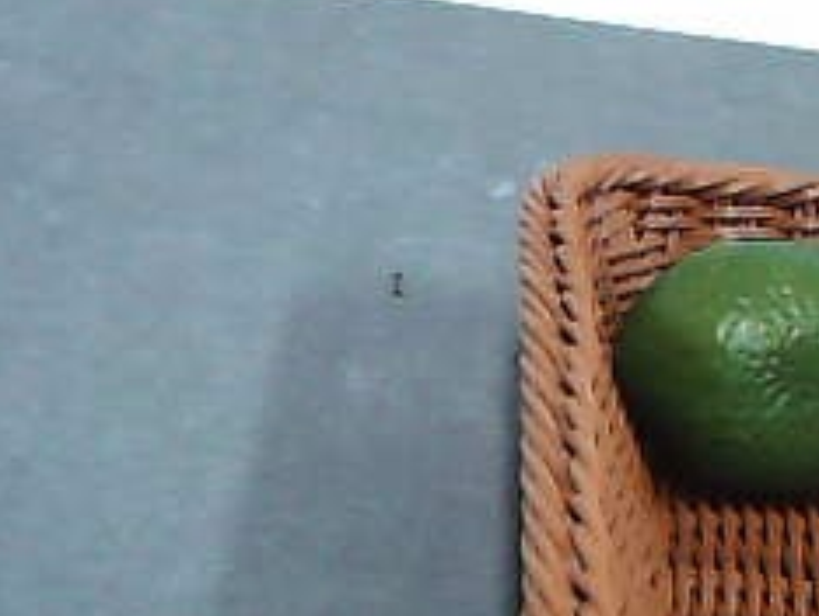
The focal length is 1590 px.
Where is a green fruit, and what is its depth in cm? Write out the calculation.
Position in the image: (778, 365)
Edge pixels: (784, 243), (784, 495)
Size in the image = 495 - 243 = 252 px
Physical size: about 5.7 cm
Depth = focal length * physical size / size in the image = 1590 * 5.7 / 252 = 36.0 cm
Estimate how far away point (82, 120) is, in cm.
54.0
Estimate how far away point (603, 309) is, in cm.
37.5
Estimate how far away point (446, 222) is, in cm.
51.2
